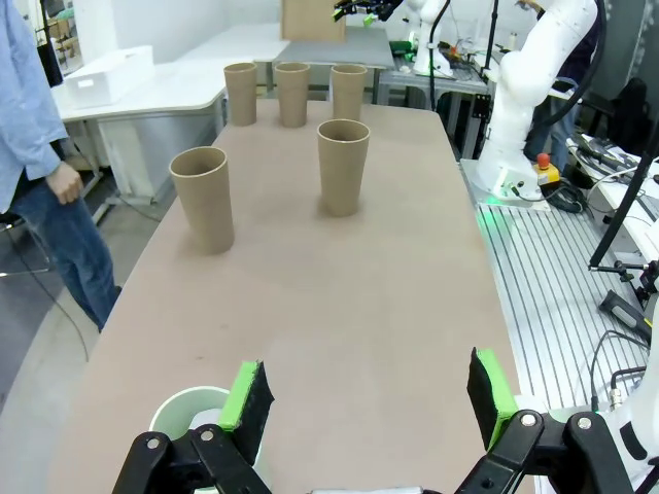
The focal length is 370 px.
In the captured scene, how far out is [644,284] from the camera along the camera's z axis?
2.266 ft

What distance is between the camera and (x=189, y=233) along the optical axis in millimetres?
642

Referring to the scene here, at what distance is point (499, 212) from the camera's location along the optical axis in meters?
0.950

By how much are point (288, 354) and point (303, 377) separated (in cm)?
3.8

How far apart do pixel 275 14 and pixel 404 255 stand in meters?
3.352

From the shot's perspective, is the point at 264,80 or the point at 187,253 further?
the point at 264,80

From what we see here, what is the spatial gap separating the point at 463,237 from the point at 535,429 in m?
0.609

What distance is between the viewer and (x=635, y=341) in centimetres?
62.4

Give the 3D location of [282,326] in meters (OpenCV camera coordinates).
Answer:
(-0.066, 0.101, 0.508)

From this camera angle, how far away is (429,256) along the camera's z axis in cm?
61.6

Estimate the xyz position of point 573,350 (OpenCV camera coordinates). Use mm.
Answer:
(492, 195, 628)

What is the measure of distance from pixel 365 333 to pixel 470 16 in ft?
11.252

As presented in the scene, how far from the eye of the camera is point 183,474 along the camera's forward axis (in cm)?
9.1

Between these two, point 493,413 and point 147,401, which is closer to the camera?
point 493,413

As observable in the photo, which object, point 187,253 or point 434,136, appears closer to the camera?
point 187,253

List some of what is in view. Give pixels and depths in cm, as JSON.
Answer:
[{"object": "mint cup", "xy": [189, 412], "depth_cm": 27.6}]

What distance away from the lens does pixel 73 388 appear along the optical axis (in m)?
1.277

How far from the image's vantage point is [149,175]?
209.3 centimetres
